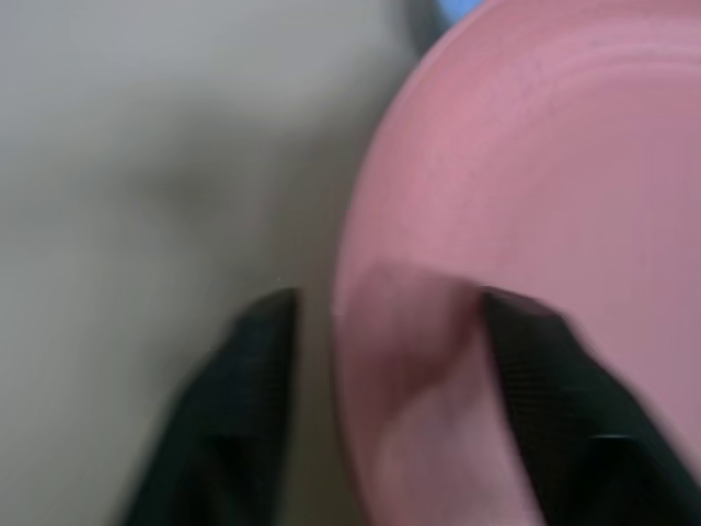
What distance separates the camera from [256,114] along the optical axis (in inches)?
5.00

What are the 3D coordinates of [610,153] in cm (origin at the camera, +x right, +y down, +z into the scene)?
(7.7, -3.2, 12.7)

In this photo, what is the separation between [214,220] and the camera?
109 mm

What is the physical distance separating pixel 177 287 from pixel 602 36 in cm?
13.6

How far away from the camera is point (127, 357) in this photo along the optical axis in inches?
3.67

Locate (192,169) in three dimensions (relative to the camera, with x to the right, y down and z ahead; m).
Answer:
(-0.042, -0.025, 0.116)

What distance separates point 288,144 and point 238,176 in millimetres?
17

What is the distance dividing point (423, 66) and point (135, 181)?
0.254 ft

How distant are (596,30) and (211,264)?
12.5 cm

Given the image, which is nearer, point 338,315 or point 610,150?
point 338,315

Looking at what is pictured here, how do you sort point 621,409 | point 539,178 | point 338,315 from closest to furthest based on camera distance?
point 621,409 < point 338,315 < point 539,178

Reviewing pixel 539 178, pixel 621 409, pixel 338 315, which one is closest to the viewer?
pixel 621 409

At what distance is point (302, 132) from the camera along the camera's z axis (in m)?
0.124

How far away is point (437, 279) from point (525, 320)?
28 mm

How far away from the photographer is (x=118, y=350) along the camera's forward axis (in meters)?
0.094

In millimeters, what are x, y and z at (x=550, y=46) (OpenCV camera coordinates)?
(56, -60, 119)

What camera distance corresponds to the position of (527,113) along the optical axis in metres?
0.121

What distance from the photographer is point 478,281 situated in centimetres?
11.3

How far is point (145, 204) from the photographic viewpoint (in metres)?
0.110

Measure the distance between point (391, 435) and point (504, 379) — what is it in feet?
0.086

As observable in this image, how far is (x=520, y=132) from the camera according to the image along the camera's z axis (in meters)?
0.121

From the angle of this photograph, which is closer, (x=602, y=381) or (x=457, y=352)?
(x=602, y=381)

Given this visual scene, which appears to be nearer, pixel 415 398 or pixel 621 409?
pixel 621 409
